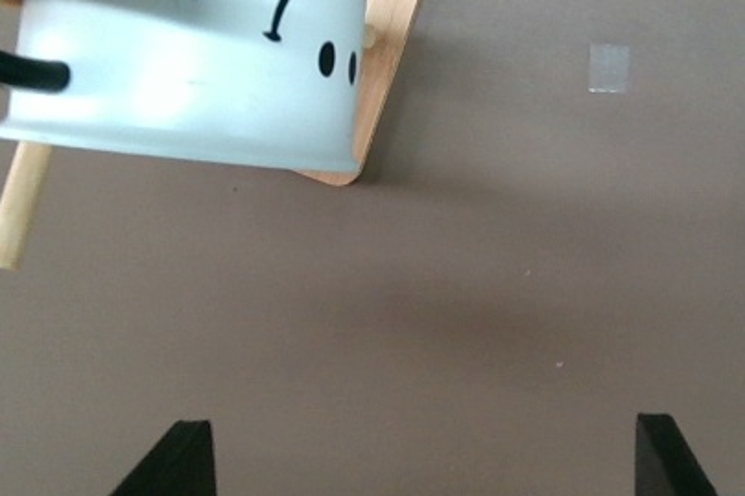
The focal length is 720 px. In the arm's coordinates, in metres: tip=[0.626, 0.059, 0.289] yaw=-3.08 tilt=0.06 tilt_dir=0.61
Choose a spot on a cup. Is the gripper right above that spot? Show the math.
Cup: at (229, 67)
Spot straight below the gripper: (482, 205)
Error right in the picture ≈ -0.046 m
Error up in the picture ≈ 0.085 m
Picture right, in the arm's axes = (cos(yaw), sin(yaw)) = (cos(-3.08), sin(-3.08)) = (-0.998, -0.062)
Picture up, in the arm's axes = (-sin(yaw), cos(yaw)) = (0.062, -0.998)
Move = error right * picture right + error up * picture up = -0.046 * (-0.998, -0.062) + 0.085 * (0.062, -0.998) = (0.051, -0.082) m
New position = tip + move = (0.626, 0.059) + (0.051, -0.082) = (0.677, -0.023) m
Length of the move = sqrt(0.051^2 + (-0.082)^2) = 0.097 m
Lined up (within 0.02 m)? 0.097 >= 0.02, so no
